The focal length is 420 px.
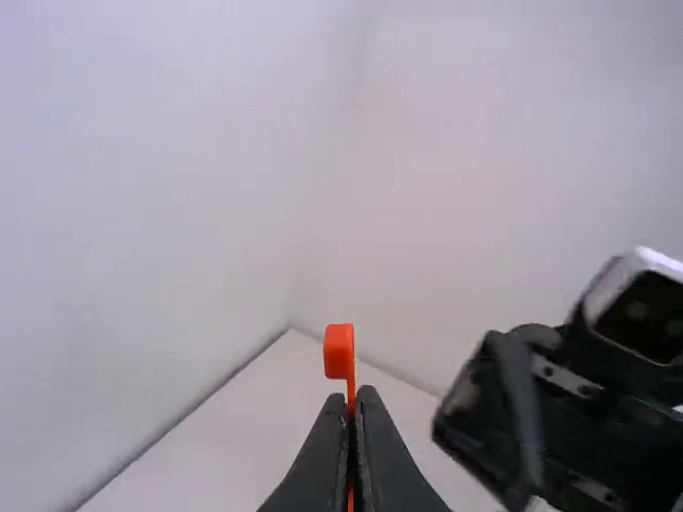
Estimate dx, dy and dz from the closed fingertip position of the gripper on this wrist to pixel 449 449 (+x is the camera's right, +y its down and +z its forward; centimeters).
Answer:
(4.5, 5.3, 9.6)

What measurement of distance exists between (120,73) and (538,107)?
0.716 m

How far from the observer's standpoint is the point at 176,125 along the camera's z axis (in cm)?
47.0

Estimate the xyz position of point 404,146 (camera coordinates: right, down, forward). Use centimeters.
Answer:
(11.6, -24.4, 89.5)

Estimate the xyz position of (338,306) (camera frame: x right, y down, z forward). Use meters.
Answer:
(-0.030, 0.115, 1.035)

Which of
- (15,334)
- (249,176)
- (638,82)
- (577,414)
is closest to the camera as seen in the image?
(577,414)

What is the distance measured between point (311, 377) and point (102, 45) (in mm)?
732

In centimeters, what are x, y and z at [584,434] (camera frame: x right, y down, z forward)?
(11.7, 8.7, 20.7)

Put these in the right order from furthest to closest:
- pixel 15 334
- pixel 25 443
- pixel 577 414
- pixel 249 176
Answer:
pixel 249 176 > pixel 25 443 > pixel 15 334 > pixel 577 414

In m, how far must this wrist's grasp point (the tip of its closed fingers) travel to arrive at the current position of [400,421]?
0.843

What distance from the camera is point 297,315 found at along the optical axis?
1.080 metres

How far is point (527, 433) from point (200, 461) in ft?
2.017

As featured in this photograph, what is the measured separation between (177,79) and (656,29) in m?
0.782

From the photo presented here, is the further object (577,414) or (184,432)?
(184,432)

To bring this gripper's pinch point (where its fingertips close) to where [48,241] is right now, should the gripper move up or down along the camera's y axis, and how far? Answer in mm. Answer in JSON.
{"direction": "up", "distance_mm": 51}

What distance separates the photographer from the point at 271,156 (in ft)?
2.292

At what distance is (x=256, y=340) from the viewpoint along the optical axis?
0.922 meters

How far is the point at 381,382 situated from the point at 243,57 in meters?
0.746

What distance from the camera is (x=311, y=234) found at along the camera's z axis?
1.005 m

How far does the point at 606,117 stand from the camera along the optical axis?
0.760 m

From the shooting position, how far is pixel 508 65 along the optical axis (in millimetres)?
795

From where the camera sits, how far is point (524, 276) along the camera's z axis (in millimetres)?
871

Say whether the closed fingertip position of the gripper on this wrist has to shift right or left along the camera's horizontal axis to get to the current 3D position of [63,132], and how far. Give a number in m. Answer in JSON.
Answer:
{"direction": "left", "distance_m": 0.246}

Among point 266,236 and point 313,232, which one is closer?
point 266,236

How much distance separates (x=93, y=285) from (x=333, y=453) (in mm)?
456

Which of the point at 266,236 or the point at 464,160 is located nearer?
the point at 266,236

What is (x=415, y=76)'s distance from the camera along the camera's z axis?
0.856m
